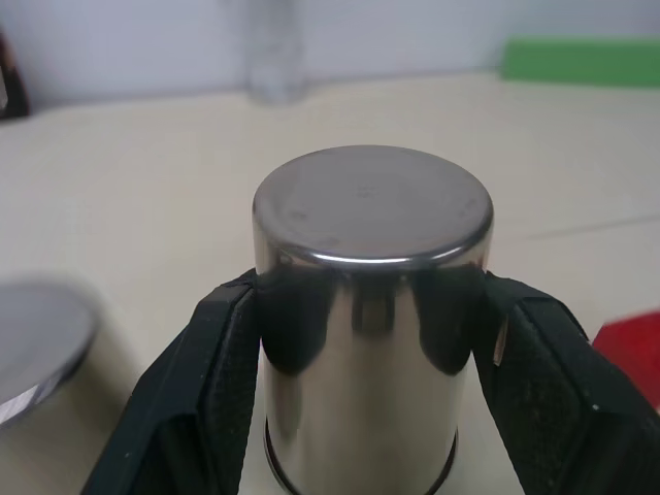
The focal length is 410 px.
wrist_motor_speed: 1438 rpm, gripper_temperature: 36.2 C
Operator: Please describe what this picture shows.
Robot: Two black gripper fingers are on either side of a shiny silver cylinder on a pale surface, with a few blurry objects around it.
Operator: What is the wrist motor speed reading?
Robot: The wrist motor speed is 1438 rpm.
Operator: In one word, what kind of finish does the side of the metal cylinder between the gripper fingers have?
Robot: Reflective
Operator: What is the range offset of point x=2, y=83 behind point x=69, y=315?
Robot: Just about 0.342 metres.
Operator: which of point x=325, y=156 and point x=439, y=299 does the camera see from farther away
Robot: Probably point x=325, y=156.
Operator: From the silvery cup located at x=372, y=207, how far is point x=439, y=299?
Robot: I'd say 0.023 metres.
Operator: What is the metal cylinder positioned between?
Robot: The metal cylinder is between the two black gripper fingers.
